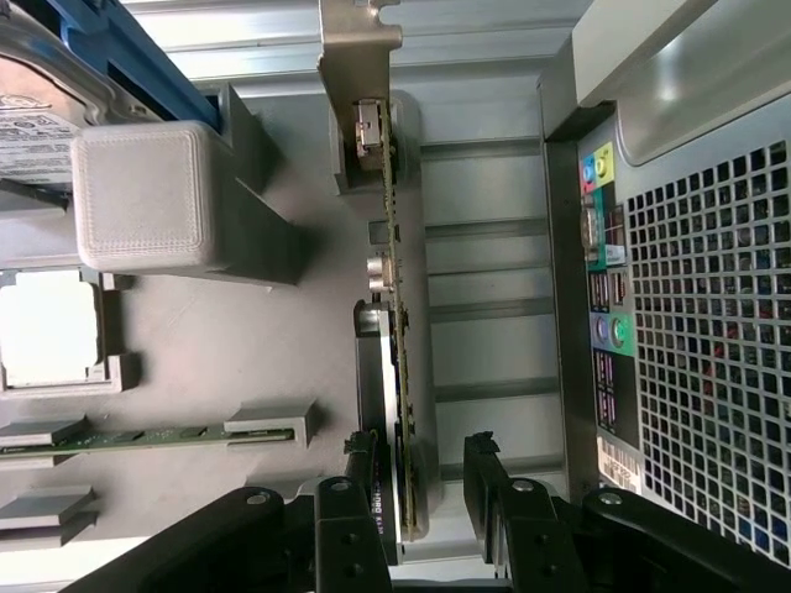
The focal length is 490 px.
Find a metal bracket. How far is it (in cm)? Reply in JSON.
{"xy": [359, 43], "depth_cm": 11.6}
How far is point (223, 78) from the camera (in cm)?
23.8
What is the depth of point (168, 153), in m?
0.10
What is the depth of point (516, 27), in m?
0.24
